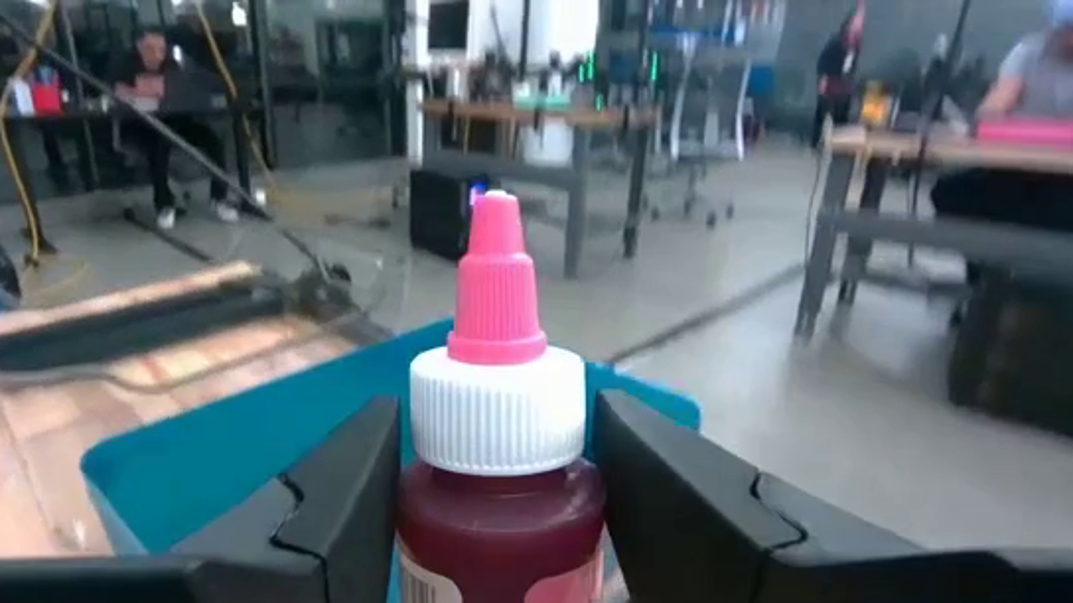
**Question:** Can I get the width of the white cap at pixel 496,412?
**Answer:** 1.5 cm

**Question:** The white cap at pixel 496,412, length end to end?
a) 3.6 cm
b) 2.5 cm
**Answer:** b

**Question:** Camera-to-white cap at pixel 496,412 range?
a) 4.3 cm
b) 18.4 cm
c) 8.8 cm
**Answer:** c

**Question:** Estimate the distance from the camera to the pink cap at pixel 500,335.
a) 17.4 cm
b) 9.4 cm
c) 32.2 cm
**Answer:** b

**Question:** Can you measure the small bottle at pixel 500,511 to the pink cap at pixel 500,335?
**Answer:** 2.5 cm

